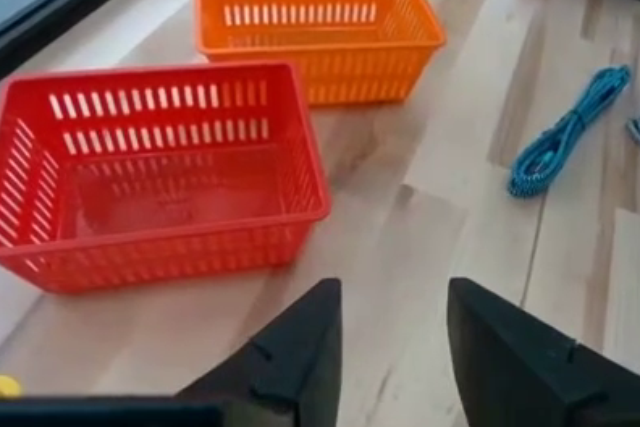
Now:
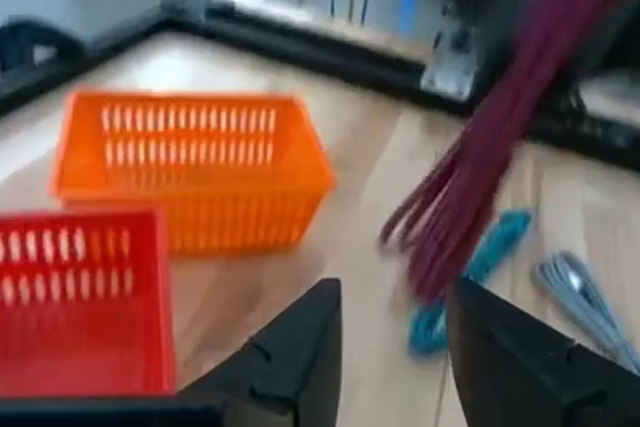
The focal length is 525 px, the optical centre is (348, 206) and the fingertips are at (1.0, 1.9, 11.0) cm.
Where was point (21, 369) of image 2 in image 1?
[190, 199]
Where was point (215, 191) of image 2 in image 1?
[331, 49]
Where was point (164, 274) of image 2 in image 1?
[306, 119]
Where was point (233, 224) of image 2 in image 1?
[350, 79]
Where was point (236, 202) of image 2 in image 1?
[353, 59]
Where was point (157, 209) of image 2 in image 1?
[289, 64]
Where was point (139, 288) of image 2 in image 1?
[274, 134]
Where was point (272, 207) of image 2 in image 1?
[384, 65]
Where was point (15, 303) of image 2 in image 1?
[177, 144]
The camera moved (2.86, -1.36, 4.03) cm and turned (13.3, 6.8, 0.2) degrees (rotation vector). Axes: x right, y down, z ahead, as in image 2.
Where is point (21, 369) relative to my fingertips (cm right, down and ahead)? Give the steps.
Match in image 1: (190, 199)
Lens distortion: small
With the camera's turn undone = (190, 199) rotated by (-13.3, -6.8, -0.2) degrees = (114, 326)
Shift in x = 114 - 21 = 93 px
Pixels from centre = 114 - 348 = -234 px
Depth = (focal length · move right - pixels from centre · move ahead) / shift = (525 · 2.86 - (-234) · 4.03) / 93 = (1501.5 - (-943.02)) / 93 = 2444.52 / 93 = 26.3 cm
Right of the camera ≈ -16.6 cm
Down from the camera ≈ 8.2 cm
Offset = (right, down, depth) - fingertips = (-16.6, 8.2, 26.3) - (1.0, 1.9, 11.0) = (-17.6, 6.3, 15.3) cm
Between the fingers? no
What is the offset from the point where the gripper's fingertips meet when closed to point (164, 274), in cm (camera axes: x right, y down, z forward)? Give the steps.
Match in image 1: (306, 119)
Lens distortion: small
With the camera's turn undone = (306, 119) rotated by (-13.3, -6.8, -0.2) degrees = (243, 242)
Shift in x = 243 - 164 = 79 px
Pixels from centre = 243 - 348 = -105 px
Depth = (focal length · move right - pixels from centre · move ahead) / shift = (525 · 2.86 - (-105) · 4.03) / 79 = (1501.5 - (-423.15)) / 79 = 1924.65 / 79 = 24.4 cm
Right of the camera = (x - centre x) · depth / focal length = (164 - 348) · 24.4 / 525 = -8.6 cm
Down from the camera = (y - centre y) · depth / focal length = (274 - 206) · 24.4 / 525 = 3.2 cm
Offset = (right, down, depth) - fingertips = (-8.6, 3.2, 24.4) - (1.0, 1.9, 11.0) = (-9.6, 1.3, 13.4) cm
Between the fingers? no
